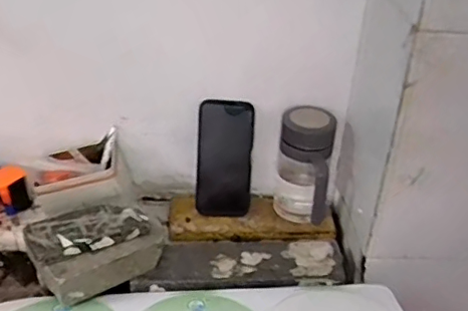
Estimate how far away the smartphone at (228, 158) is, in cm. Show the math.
Edges: (226, 100), (221, 216)
Physical size across the view: about 17.0 cm
Apparent size = sqrt((226 - 221)^2 + (216 - 100)^2) = 116 px
Focal length: about 560 px
Distance = focal length * physical size / apparent size = 560 * 17.0 / 116 = 82.1 cm
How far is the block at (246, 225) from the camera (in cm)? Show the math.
Edges: (167, 218), (333, 218)
Physical size across the view: about 24.8 cm
Apparent size = 333 - 167 = 166 px
Distance = focal length * physical size / apparent size = 560 * 24.8 / 166 = 83.7 cm
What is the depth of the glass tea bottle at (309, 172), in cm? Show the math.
Edges: (310, 105), (299, 223)
Physical size across the view: about 16.7 cm
Apparent size = sqrt((310 - 299)^2 + (223 - 105)^2) = 119 px
Distance = focal length * physical size / apparent size = 560 * 16.7 / 119 = 78.6 cm
